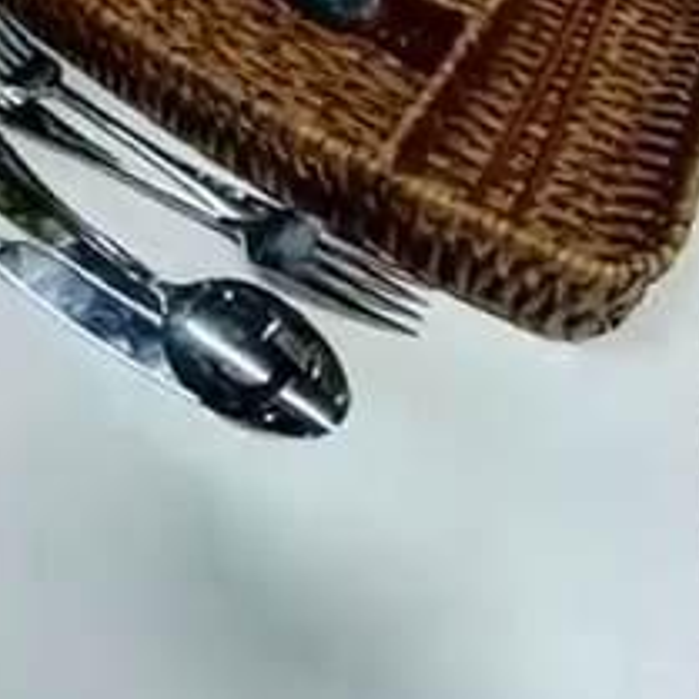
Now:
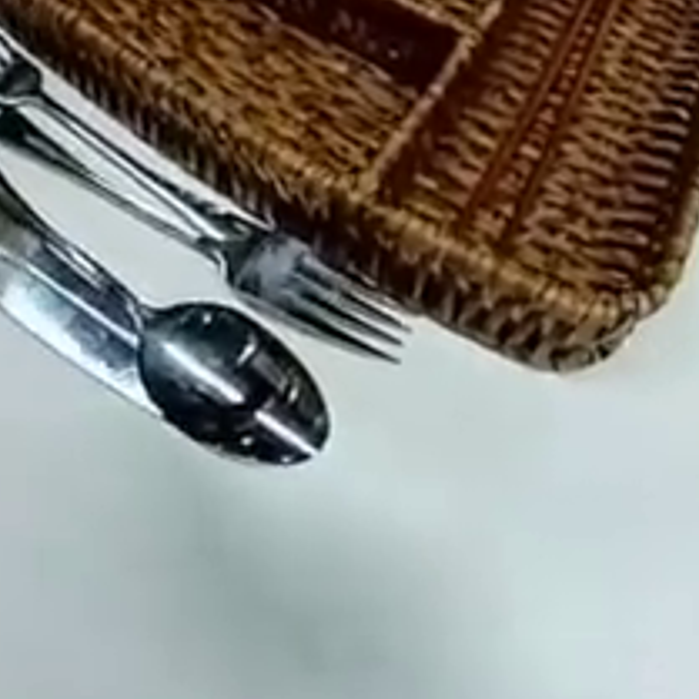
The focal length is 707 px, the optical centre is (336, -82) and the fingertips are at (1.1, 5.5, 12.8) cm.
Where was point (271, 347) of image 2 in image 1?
[293, 322]
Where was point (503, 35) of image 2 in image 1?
[509, 22]
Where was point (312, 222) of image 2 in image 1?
[330, 197]
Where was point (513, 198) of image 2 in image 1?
[522, 176]
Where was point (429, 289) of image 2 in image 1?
[445, 260]
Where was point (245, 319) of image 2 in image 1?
[267, 294]
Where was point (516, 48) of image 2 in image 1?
[522, 35]
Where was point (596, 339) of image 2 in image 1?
[608, 303]
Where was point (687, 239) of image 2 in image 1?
[691, 204]
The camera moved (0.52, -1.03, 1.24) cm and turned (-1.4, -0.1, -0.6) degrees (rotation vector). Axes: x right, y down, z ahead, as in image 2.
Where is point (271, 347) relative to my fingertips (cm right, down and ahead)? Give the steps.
In image 1: (293, 322)
Lens distortion: too large to triangulate
Estimated depth ~ 19.6 cm
Right of the camera ~ -2.1 cm
Down from the camera ~ 13.8 cm
From the fingertips = (right, down, depth) - fingertips = (-2.1, 13.8, 19.6) - (1.1, 5.5, 12.8) = (-3.2, 8.3, 6.8) cm
Would closing now pinch that exact spot? no
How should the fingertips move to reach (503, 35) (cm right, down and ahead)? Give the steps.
In image 1: (509, 22)
Lens distortion: small
Without the rotation = (509, 22) rotated by (1.4, 0.1, 0.6) degrees = (509, 6)
Parallax in y = 6 - 35 = -29 px
Pixels from centre = 6 - (-82) = 88 px
Depth = (focal length * move down - pixels from centre * move ahead) / parallax = (707 * (-1.03) - 88 * 1.24) / (-29) = (-728.21 - 109.12) / (-29) = -837.33 / (-29) = 28.9 cm
Right of the camera ~ 7.0 cm
Down from the camera ~ 4.9 cm
From the fingertips = (right, down, depth) - fingertips = (7.0, 4.9, 28.9) - (1.1, 5.5, 12.8) = (5.9, -0.6, 16.1) cm
Would closing now pinch that exact spot? no
